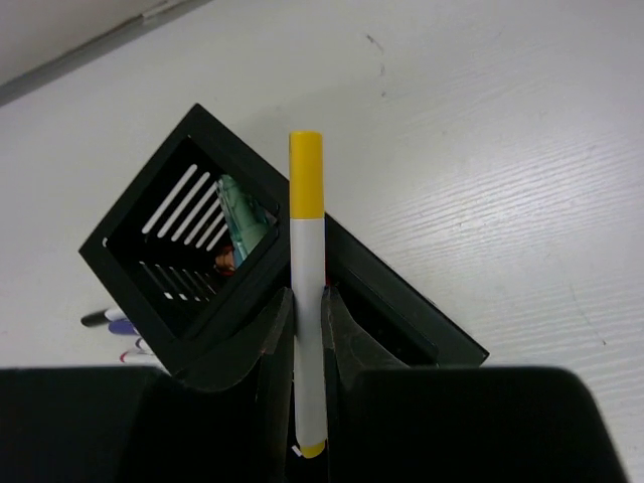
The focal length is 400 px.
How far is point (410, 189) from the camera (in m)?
0.301
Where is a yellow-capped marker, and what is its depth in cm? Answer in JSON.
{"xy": [307, 276], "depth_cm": 13.8}
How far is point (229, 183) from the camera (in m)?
0.242
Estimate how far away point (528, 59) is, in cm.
28.9
